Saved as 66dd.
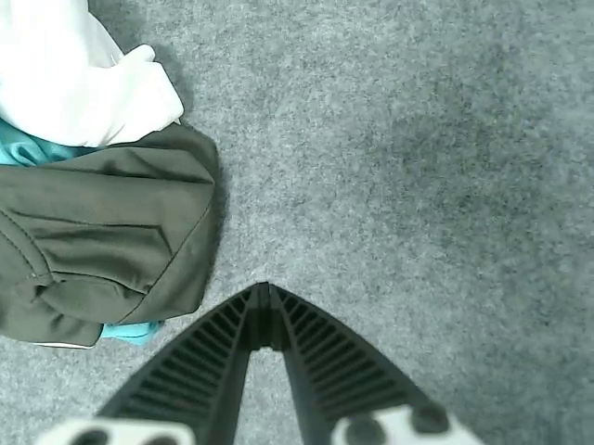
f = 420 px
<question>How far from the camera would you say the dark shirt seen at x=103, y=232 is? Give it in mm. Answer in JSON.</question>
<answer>{"estimate_mm": 212}</answer>
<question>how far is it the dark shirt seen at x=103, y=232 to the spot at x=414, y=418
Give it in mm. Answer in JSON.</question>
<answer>{"estimate_mm": 182}</answer>
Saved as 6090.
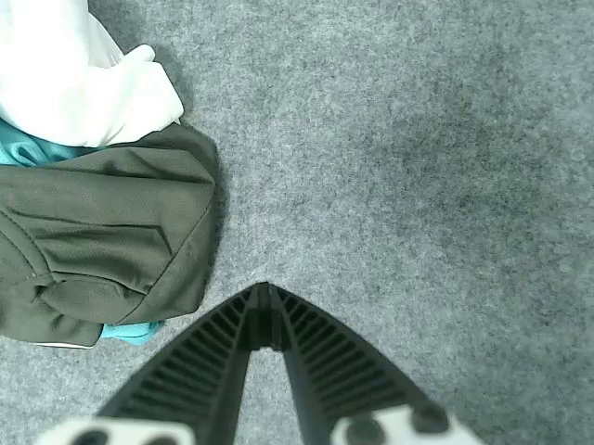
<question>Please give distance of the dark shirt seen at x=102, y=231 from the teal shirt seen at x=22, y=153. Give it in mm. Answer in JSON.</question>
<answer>{"estimate_mm": 53}</answer>
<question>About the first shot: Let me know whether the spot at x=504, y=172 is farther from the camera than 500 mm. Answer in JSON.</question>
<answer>{"estimate": false}</answer>
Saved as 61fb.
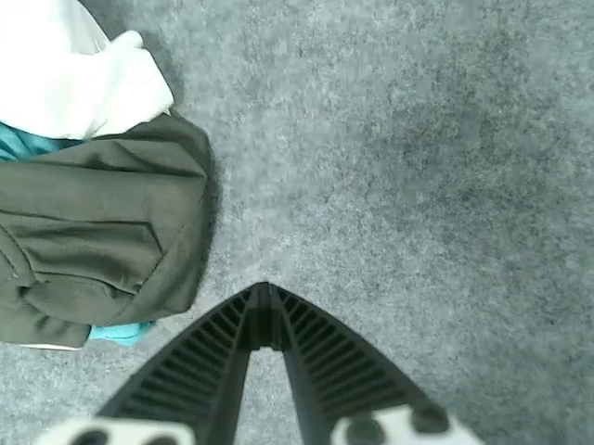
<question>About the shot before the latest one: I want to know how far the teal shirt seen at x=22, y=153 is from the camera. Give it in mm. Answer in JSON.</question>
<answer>{"estimate_mm": 204}</answer>
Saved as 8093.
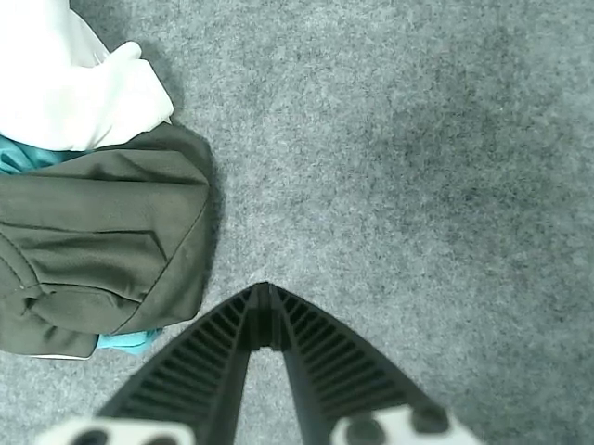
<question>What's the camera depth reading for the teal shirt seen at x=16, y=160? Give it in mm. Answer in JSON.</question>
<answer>{"estimate_mm": 197}</answer>
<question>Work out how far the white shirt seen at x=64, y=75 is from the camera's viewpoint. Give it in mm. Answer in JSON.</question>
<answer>{"estimate_mm": 200}</answer>
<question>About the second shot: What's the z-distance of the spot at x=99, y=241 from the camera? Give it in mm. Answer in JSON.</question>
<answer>{"estimate_mm": 210}</answer>
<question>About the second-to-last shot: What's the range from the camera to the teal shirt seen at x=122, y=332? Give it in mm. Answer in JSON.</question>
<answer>{"estimate_mm": 227}</answer>
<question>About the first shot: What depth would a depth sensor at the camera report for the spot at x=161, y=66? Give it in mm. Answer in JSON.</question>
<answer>{"estimate_mm": 231}</answer>
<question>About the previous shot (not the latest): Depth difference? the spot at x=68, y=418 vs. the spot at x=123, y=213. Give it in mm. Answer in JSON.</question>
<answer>{"estimate_mm": 44}</answer>
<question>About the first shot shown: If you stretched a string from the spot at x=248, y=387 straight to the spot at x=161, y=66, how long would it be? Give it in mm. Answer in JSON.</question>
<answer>{"estimate_mm": 188}</answer>
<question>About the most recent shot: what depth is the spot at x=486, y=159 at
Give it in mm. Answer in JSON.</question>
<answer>{"estimate_mm": 219}</answer>
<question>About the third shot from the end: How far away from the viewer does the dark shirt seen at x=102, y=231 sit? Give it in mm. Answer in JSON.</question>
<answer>{"estimate_mm": 212}</answer>
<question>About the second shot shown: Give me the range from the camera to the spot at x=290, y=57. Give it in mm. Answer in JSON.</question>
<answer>{"estimate_mm": 240}</answer>
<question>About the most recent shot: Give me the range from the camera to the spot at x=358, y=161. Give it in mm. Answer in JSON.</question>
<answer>{"estimate_mm": 227}</answer>
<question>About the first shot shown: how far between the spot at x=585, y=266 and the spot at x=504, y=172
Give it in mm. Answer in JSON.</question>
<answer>{"estimate_mm": 66}</answer>
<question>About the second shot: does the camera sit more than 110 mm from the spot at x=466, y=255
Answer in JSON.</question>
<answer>{"estimate": true}</answer>
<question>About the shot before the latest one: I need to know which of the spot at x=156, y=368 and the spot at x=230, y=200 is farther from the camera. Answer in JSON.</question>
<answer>{"estimate": "spot at x=230, y=200"}</answer>
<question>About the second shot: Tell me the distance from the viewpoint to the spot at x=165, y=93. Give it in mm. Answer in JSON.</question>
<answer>{"estimate_mm": 230}</answer>
